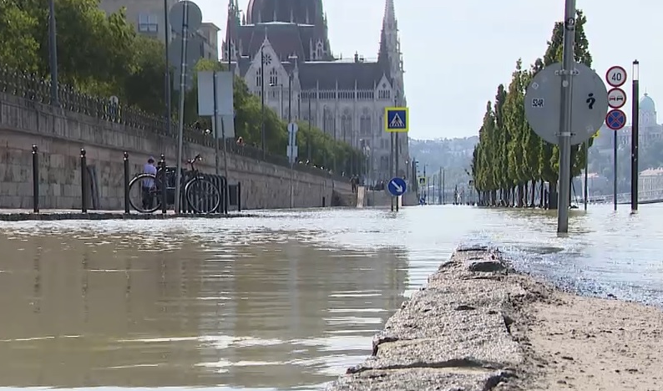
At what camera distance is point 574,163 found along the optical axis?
46153mm

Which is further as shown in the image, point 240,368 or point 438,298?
point 438,298

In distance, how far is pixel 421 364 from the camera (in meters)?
3.00

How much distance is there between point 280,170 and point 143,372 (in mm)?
75459

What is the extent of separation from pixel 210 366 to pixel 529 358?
3.01ft

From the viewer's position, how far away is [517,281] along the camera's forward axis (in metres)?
5.90

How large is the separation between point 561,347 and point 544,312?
1.11 meters

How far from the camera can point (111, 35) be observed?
164 feet

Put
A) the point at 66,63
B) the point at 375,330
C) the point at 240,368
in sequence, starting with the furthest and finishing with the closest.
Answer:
the point at 66,63 > the point at 375,330 > the point at 240,368

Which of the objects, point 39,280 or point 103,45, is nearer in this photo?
point 39,280

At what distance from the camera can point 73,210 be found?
92.4ft

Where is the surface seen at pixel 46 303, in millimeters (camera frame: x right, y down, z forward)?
(-1265, 480, 5293)

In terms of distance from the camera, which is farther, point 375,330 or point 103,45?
point 103,45

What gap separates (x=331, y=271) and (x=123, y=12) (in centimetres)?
4874

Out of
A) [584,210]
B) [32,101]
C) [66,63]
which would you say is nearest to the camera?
[32,101]

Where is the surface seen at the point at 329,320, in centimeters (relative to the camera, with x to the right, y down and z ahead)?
(-1, 49, 463)

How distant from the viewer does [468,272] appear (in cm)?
635

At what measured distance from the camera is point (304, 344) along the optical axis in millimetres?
3905

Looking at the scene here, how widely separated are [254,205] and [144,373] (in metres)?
62.6

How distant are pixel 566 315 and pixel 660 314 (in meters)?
0.45

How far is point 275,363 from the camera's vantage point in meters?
3.50

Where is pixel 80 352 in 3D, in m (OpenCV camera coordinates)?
(-0.79, 0.49, 3.74)

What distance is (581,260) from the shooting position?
8663 millimetres
